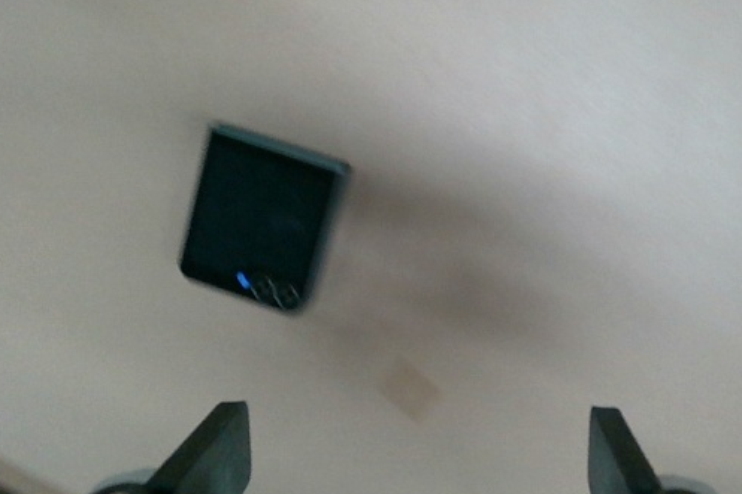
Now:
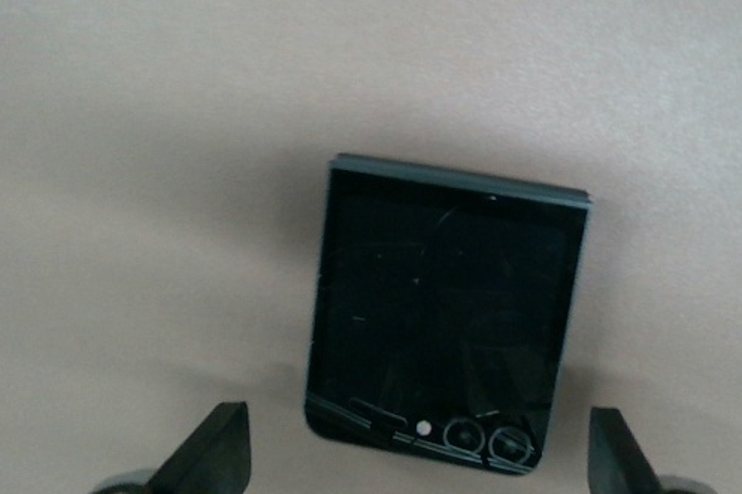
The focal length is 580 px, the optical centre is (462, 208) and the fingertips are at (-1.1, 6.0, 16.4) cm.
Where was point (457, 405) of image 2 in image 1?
[261, 268]
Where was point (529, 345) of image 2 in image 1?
[301, 241]
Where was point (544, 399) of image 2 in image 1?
[306, 270]
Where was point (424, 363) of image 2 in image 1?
[247, 243]
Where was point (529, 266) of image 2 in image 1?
[306, 199]
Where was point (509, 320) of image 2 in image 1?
[293, 226]
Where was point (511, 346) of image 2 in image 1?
[292, 241]
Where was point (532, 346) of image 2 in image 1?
[302, 242]
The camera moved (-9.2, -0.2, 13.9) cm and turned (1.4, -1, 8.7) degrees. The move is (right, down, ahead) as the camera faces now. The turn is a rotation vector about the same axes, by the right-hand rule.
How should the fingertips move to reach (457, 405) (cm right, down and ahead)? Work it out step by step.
Same point in image 1: (261, 268)
Lens distortion: small
With the camera's turn undone = (261, 268) rotated by (-1.4, 1, -8.7) degrees = (284, 311)
Disparity in x = 284 - 457 = -173 px
Pixels from centre = 284 - 462 = -178 px
Depth = (focal length × move right - pixels from centre × move ahead) / disparity = (580 × (-9.2) - (-178) × 13.9) / (-173) = (-5336 - (-2474.2)) / (-173) = -2861.8 / (-173) = 16.5 cm
Right of the camera = (x - centre x) × depth / focal length = (457 - 462) × 16.5 / 580 = -0.1 cm
Down from the camera = (y - centre y) × depth / focal length = (405 - 208) × 16.5 / 580 = 5.6 cm
Offset = (right, down, depth) - fingertips = (-0.1, 5.6, 16.5) - (-1.1, 6.0, 16.4) = (1.0, -0.4, 0.1) cm
Would closing now pinch that exact spot? yes
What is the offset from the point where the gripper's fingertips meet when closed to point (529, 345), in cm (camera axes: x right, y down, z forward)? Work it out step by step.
Same point in image 1: (301, 241)
Lens distortion: small
With the camera's turn undone = (301, 241) rotated by (-1.4, 1, -8.7) degrees = (319, 278)
Disparity in x = 319 - 529 = -210 px
Pixels from centre = 319 - 462 = -143 px
Depth = (focal length × move right - pixels from centre × move ahead) / disparity = (580 × (-9.2) - (-143) × 13.9) / (-210) = (-5336 - (-1987.7)) / (-210) = -3348.3 / (-210) = 15.9 cm
Right of the camera = (x - centre x) × depth / focal length = (529 - 462) × 15.9 / 580 = 1.8 cm
Down from the camera = (y - centre y) × depth / focal length = (345 - 208) × 15.9 / 580 = 3.8 cm
Offset = (right, down, depth) - fingertips = (1.8, 3.8, 15.9) - (-1.1, 6.0, 16.4) = (2.9, -2.2, -0.5) cm
Would closing now pinch that exact spot? no
